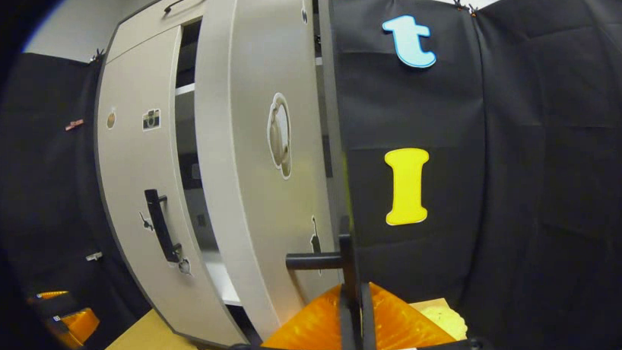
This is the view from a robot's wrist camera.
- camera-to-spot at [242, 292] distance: 9.8 cm
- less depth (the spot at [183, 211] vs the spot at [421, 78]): the spot at [183, 211]
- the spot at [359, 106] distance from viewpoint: 50.4 cm
